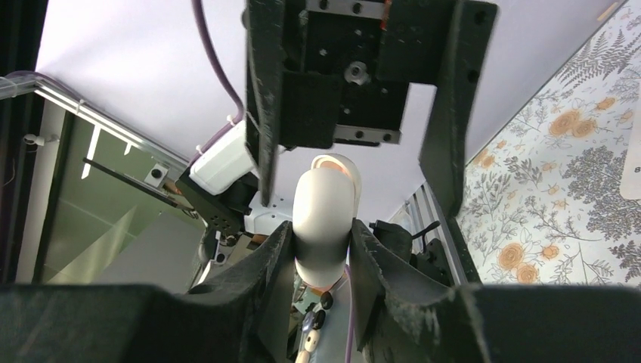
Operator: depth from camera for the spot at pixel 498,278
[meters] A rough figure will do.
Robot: Somewhere near 0.44 m.
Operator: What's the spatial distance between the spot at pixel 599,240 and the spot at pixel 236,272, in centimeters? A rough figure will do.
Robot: Somewhere around 41 cm.
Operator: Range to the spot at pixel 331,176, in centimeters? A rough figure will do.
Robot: Close to 13 cm.
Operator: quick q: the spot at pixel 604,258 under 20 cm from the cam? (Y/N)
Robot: N
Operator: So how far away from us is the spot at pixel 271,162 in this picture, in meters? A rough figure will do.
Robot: Around 0.16 m.
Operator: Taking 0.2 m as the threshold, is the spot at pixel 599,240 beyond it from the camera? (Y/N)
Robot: Y
